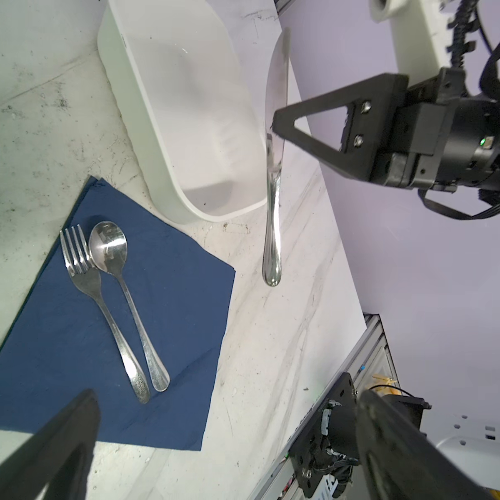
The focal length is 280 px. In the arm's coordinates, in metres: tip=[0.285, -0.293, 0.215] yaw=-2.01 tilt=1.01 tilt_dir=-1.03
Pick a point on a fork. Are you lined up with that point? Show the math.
Fork: at (84, 273)
Going straight down, the gripper lands at: (69, 372)
Gap right in the image: about 0.000 m
Gap up in the image: about 0.077 m
Image right, in the arm's axes = (cos(yaw), sin(yaw)) = (cos(-2.01), sin(-2.01)) = (-0.425, -0.905)
Image up, in the arm's axes = (-sin(yaw), cos(yaw)) = (0.905, -0.425)
Move = gap right * image right + gap up * image up = 0.000 * (-0.425, -0.905) + 0.077 * (0.905, -0.425) = (0.070, -0.033) m
Target = tip + move = (0.285, -0.293) + (0.070, -0.033) = (0.355, -0.326) m
Length of the move = sqrt(0.070^2 + (-0.033)^2) = 0.077 m
Lined up (within 0.02 m)? 0.077 >= 0.02, so no
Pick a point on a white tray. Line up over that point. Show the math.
White tray: at (173, 68)
Going straight down, the gripper lands at: (69, 372)
Gap right in the image: about 0.069 m
Gap up in the image: about 0.346 m
Image right, in the arm's axes = (cos(yaw), sin(yaw)) = (cos(-2.01), sin(-2.01)) = (-0.425, -0.905)
Image up, in the arm's axes = (-sin(yaw), cos(yaw)) = (0.905, -0.425)
Move = gap right * image right + gap up * image up = 0.069 * (-0.425, -0.905) + 0.346 * (0.905, -0.425) = (0.284, -0.209) m
Target = tip + move = (0.285, -0.293) + (0.284, -0.209) = (0.569, -0.502) m
Length of the move = sqrt(0.284^2 + (-0.209)^2) = 0.353 m
Lined up to begin with (within 0.02 m)? 0.353 >= 0.02, so no
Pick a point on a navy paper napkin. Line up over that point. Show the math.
Navy paper napkin: at (59, 355)
Going straight down, the gripper lands at: (69, 372)
Gap right in the image: about -0.010 m
Gap up in the image: about 0.013 m
Image right, in the arm's axes = (cos(yaw), sin(yaw)) = (cos(-2.01), sin(-2.01)) = (-0.425, -0.905)
Image up, in the arm's axes = (-sin(yaw), cos(yaw)) = (0.905, -0.425)
Move = gap right * image right + gap up * image up = -0.010 * (-0.425, -0.905) + 0.013 * (0.905, -0.425) = (0.016, 0.004) m
Target = tip + move = (0.285, -0.293) + (0.016, 0.004) = (0.301, -0.289) m
Length of the move = sqrt(0.016^2 + 0.004^2) = 0.016 m
Lined up to begin with (within 0.02 m)? 0.016 < 0.02, so yes
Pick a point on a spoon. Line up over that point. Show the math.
Spoon: at (106, 240)
Going straight down, the gripper lands at: (69, 372)
Gap right in the image: about 0.007 m
Gap up in the image: about 0.102 m
Image right, in the arm's axes = (cos(yaw), sin(yaw)) = (cos(-2.01), sin(-2.01)) = (-0.425, -0.905)
Image up, in the arm's axes = (-sin(yaw), cos(yaw)) = (0.905, -0.425)
Move = gap right * image right + gap up * image up = 0.007 * (-0.425, -0.905) + 0.102 * (0.905, -0.425) = (0.089, -0.050) m
Target = tip + move = (0.285, -0.293) + (0.089, -0.050) = (0.374, -0.343) m
Length of the move = sqrt(0.089^2 + (-0.050)^2) = 0.102 m
Lined up to begin with (within 0.02 m)? 0.102 >= 0.02, so no
